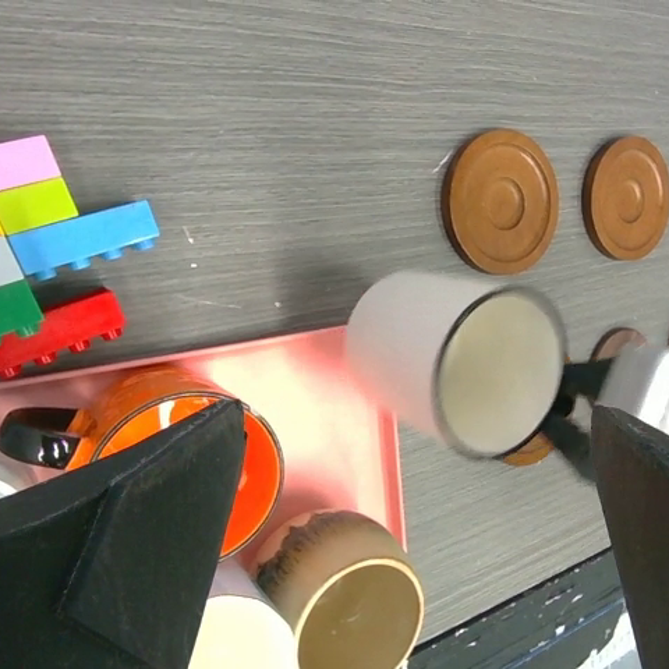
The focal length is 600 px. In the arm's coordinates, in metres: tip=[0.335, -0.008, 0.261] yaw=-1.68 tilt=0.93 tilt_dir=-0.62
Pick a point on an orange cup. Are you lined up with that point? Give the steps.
Orange cup: at (53, 438)
Spot straight below the gripper: (189, 334)
Gap right in the picture ≈ -0.073 m
Gap up in the picture ≈ -0.035 m
Picture right, in the arm's axes = (cos(yaw), sin(yaw)) = (cos(-1.68), sin(-1.68)) = (-0.109, -0.994)
Picture up, in the arm's axes = (-sin(yaw), cos(yaw)) = (0.994, -0.109)
Move = gap right × picture right + gap up × picture up = -0.073 × (-0.109, -0.994) + (-0.035) × (0.994, -0.109) = (-0.027, 0.076) m
New position = tip + move = (0.335, -0.008) + (-0.027, 0.076) = (0.308, 0.068) m
Distance to move = √((-0.027)² + 0.076²) = 0.081 m
Lined up (within 0.02 m)? 0.081 ≥ 0.02, so no
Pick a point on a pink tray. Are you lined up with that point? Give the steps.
Pink tray: at (283, 372)
Spot straight below the gripper: (189, 334)
Gap right in the picture ≈ 0.056 m
Gap up in the picture ≈ -0.028 m
Picture right, in the arm's axes = (cos(yaw), sin(yaw)) = (cos(-1.68), sin(-1.68)) = (-0.109, -0.994)
Picture up, in the arm's axes = (-sin(yaw), cos(yaw)) = (0.994, -0.109)
Move = gap right × picture right + gap up × picture up = 0.056 × (-0.109, -0.994) + (-0.028) × (0.994, -0.109) = (-0.034, -0.053) m
New position = tip + move = (0.335, -0.008) + (-0.034, -0.053) = (0.301, -0.061) m
Distance to move = √((-0.034)² + (-0.053)²) = 0.063 m
Lined up (within 0.02 m)? 0.063 ≥ 0.02, so no
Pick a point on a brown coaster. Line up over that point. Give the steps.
Brown coaster: at (501, 208)
Spot straight below the gripper: (189, 334)
Gap right in the picture ≈ 0.230 m
Gap up in the picture ≈ 0.086 m
Picture right, in the arm's axes = (cos(yaw), sin(yaw)) = (cos(-1.68), sin(-1.68)) = (-0.109, -0.994)
Picture up, in the arm's axes = (-sin(yaw), cos(yaw)) = (0.994, -0.109)
Move = gap right × picture right + gap up × picture up = 0.230 × (-0.109, -0.994) + 0.086 × (0.994, -0.109) = (0.060, -0.238) m
New position = tip + move = (0.335, -0.008) + (0.060, -0.238) = (0.395, -0.246) m
Distance to move = √(0.060² + (-0.238)²) = 0.245 m
Already lined up (within 0.02 m)? 0.245 ≥ 0.02, so no
